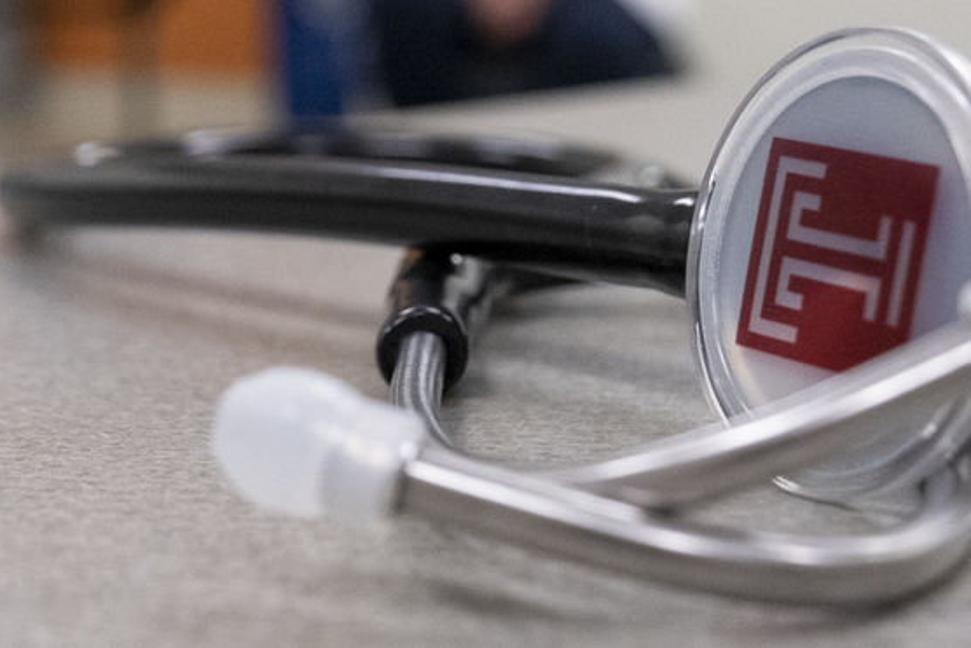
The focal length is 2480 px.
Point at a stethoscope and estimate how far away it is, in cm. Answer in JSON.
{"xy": [785, 289], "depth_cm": 27.0}
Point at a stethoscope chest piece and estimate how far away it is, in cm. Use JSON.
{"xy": [909, 241], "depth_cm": 25.5}
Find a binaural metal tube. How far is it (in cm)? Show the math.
Location: (704, 545)
Edges: (399, 507), (959, 556)
Size in the image = sqrt((959 - 399)^2 + (556 - 507)^2) = 562 px
Actual size ≈ 5.2 cm
Distance from the camera = focal length * actual size / size in the image = 2480 * 5.2 / 562 = 22.9 cm
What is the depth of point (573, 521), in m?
0.23
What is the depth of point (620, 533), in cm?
22.7
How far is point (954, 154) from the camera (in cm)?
24.9
